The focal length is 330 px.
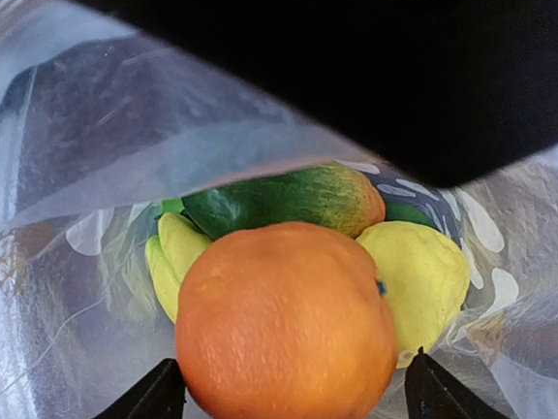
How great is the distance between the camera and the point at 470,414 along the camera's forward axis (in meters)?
0.06

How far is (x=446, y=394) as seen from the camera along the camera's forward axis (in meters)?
0.07

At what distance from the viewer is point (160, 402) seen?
0.08 m

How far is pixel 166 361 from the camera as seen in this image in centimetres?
8.9

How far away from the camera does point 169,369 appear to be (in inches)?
3.35
